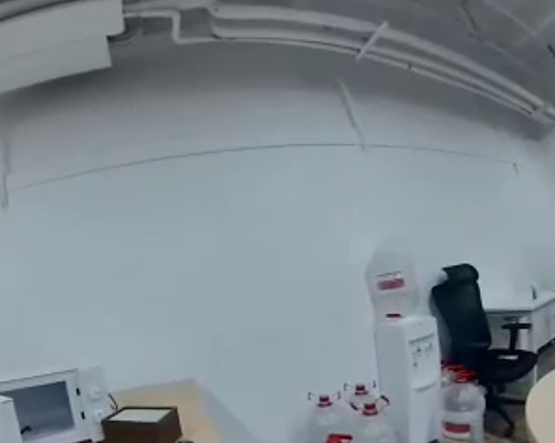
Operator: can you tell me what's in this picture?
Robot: it's a room with a big plain white wall, a water dispenser with large bottles around it, a black office chair by a white desk, and a microwave and a brown box at the lower left.
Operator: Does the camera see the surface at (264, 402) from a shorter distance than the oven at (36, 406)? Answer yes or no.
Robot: no
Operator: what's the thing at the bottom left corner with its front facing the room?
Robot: it's a white microwave.
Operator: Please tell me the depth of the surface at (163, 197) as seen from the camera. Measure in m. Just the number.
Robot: 1.84
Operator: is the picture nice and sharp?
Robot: no, it's a bit soft and blurry
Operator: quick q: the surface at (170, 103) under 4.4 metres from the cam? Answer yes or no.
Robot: yes
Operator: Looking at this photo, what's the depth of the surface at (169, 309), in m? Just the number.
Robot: 1.60
